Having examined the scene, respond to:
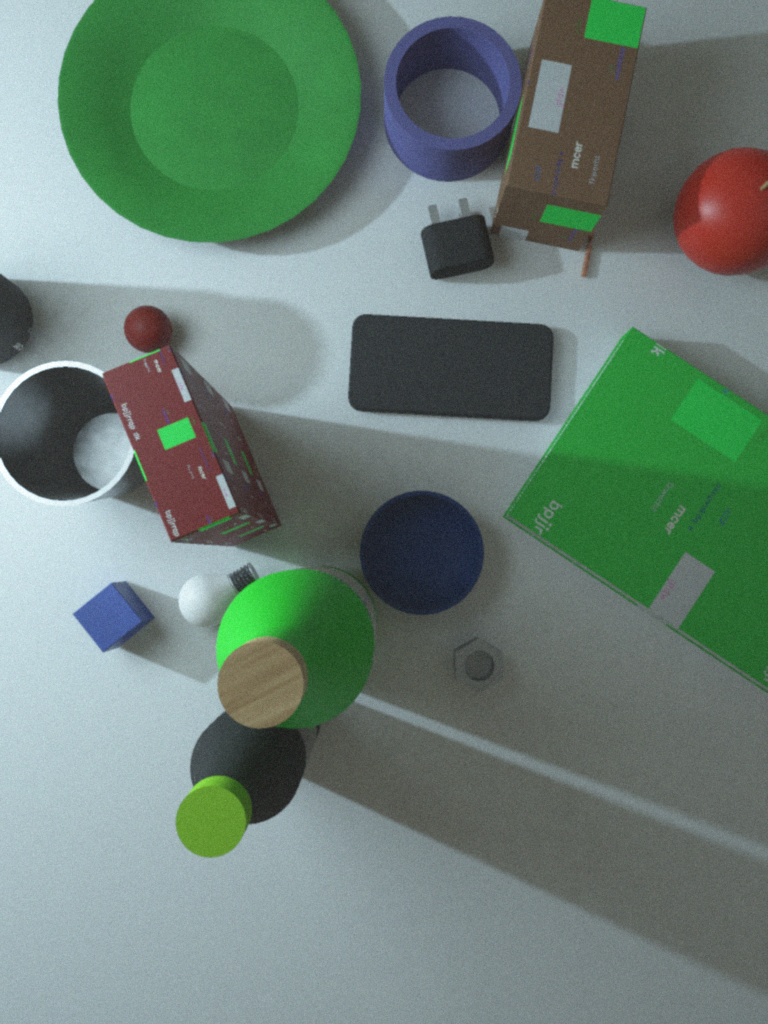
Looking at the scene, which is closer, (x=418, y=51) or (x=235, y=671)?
(x=235, y=671)

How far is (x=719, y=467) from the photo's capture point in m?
0.57

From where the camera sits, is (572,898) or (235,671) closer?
(235,671)

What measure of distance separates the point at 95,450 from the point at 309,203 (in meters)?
0.23

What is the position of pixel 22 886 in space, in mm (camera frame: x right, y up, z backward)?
(-249, -258, -586)

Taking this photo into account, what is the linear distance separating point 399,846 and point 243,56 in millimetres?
571

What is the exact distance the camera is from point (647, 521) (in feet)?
1.88

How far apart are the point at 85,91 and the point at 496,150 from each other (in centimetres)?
29.2

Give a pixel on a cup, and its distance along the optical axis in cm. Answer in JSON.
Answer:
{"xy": [65, 437], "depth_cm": 58.4}

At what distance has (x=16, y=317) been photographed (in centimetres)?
57.4

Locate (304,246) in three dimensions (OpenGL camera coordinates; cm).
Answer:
(-5.7, 19.0, -60.9)

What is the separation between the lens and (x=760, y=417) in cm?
57.6

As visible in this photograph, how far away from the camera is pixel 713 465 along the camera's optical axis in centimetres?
57.4

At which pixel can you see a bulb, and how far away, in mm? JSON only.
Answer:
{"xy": [213, 595], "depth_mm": 563}

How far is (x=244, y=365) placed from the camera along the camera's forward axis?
605mm

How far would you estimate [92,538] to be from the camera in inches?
23.55

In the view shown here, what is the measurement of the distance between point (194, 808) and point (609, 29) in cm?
51.4

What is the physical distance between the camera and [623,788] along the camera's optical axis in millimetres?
589

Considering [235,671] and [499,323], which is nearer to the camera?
[235,671]
